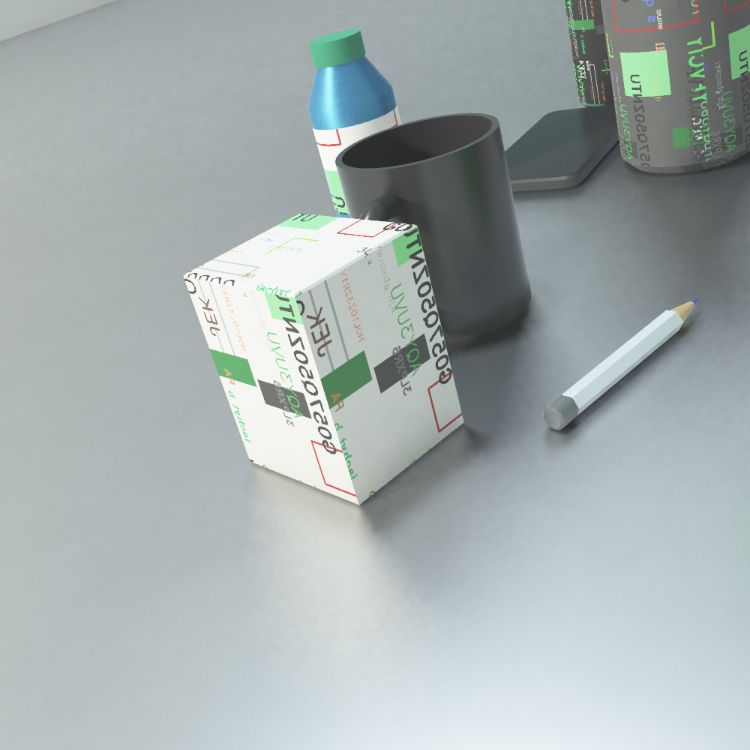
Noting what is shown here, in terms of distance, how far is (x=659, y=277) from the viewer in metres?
0.438

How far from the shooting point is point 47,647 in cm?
31.2

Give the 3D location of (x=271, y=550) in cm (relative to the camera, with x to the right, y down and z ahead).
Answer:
(-3.4, 5.9, 32.8)

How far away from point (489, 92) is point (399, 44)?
14.40 inches

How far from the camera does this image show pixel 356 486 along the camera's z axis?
1.101 ft

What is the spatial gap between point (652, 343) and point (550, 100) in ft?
1.416

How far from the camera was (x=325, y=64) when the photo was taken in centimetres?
54.7

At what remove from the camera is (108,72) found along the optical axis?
1624mm

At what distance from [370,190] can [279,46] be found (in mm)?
1073

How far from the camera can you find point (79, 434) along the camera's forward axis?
443 millimetres

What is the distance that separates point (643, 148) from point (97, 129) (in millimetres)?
787

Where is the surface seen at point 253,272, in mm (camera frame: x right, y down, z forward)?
(-41, -34, 330)

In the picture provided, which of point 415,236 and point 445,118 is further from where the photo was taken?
point 445,118

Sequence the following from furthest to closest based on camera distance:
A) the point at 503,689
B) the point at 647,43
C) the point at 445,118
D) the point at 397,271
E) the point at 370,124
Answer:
1. the point at 370,124
2. the point at 647,43
3. the point at 445,118
4. the point at 397,271
5. the point at 503,689

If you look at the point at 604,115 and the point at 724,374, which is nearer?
the point at 724,374

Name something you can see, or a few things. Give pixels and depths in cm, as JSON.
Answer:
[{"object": "mug", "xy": [448, 213], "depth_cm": 40.5}, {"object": "phone", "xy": [562, 148], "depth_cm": 61.4}]

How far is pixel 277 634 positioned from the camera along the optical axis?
291 mm

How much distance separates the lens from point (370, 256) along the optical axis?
0.321 m
